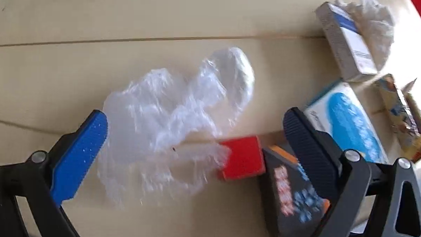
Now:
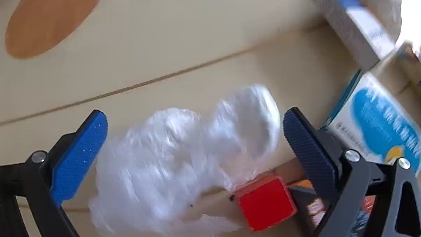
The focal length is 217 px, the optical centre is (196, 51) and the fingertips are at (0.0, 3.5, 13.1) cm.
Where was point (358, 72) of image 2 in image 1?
[340, 79]
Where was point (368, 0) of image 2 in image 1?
[364, 28]
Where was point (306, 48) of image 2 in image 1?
[300, 50]
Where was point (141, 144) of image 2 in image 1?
[141, 91]
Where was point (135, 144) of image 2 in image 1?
[136, 91]
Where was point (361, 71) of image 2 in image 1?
[342, 79]
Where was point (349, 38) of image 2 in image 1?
[338, 49]
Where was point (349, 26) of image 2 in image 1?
[341, 40]
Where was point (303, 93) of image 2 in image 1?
[289, 82]
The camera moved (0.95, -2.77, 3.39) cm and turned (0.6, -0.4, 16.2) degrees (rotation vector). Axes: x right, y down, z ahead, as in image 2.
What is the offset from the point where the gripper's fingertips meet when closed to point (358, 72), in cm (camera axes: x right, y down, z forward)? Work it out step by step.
Match in image 1: (340, 79)
Lens distortion: too large to triangulate
Depth ≈ 14.0 cm
Right of the camera ≈ 13.2 cm
Down from the camera ≈ 1.7 cm
From the fingertips = (right, down, depth) − fingertips = (13.2, 1.7, 14.0) − (0.0, 3.5, 13.1) = (13.2, -1.8, 0.9) cm
Is that point where the fingertips would close? no
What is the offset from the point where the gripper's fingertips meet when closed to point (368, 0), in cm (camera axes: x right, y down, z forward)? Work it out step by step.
Match in image 1: (364, 28)
Lens distortion: too large to triangulate
Depth ≈ 17.0 cm
Right of the camera ≈ 18.0 cm
Down from the camera ≈ -5.4 cm
From the fingertips = (right, down, depth) − fingertips = (18.0, -5.4, 17.0) − (0.0, 3.5, 13.1) = (18.0, -8.9, 3.9) cm
Is that point where the fingertips would close? no
